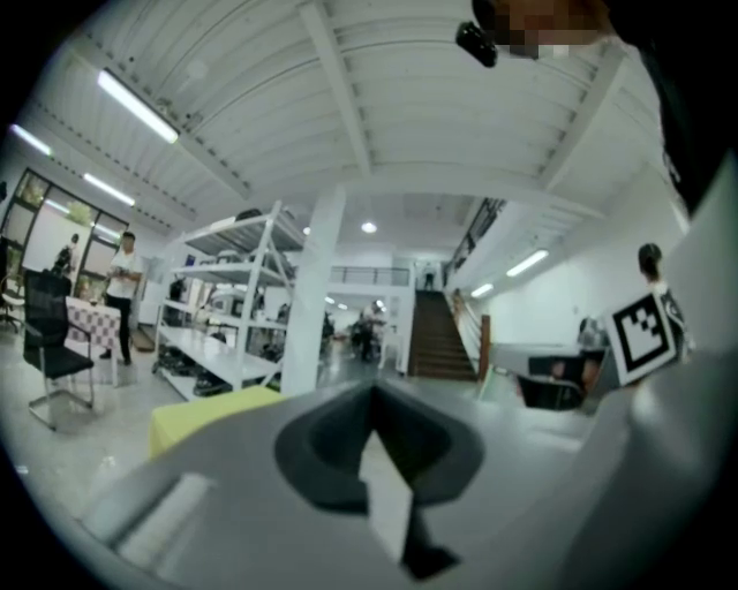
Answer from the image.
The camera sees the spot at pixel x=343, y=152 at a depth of 156 cm.
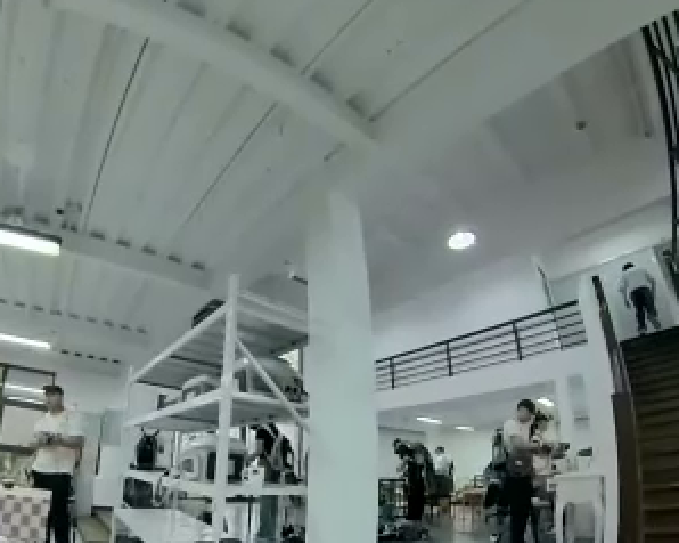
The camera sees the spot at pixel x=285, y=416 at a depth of 179 cm.
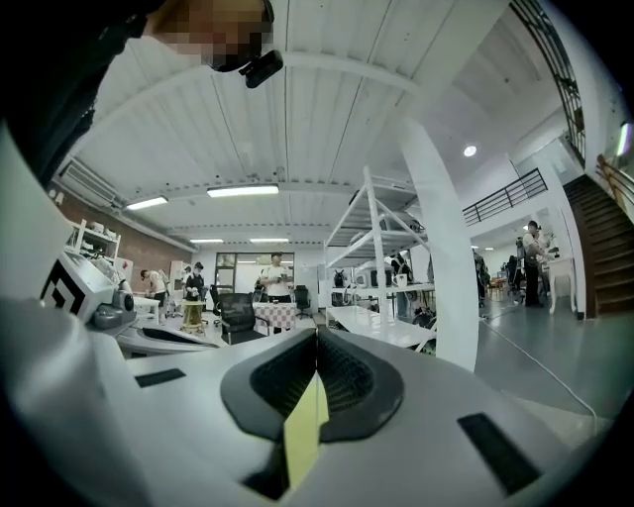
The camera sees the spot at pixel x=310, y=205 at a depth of 324 cm.
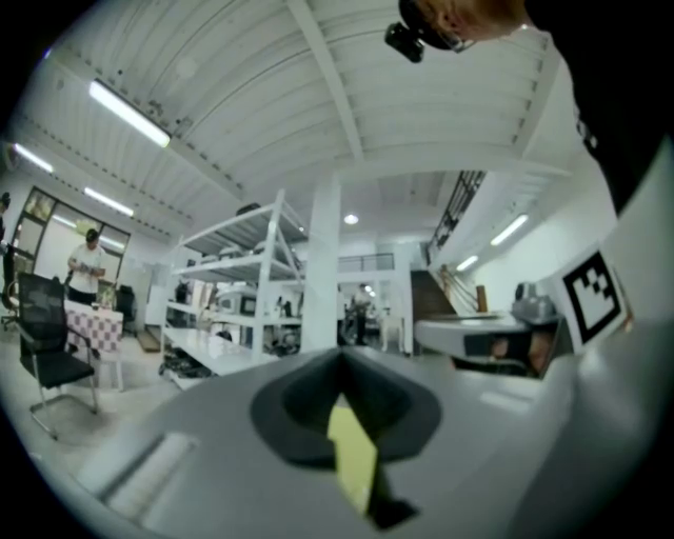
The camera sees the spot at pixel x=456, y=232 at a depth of 323 cm.
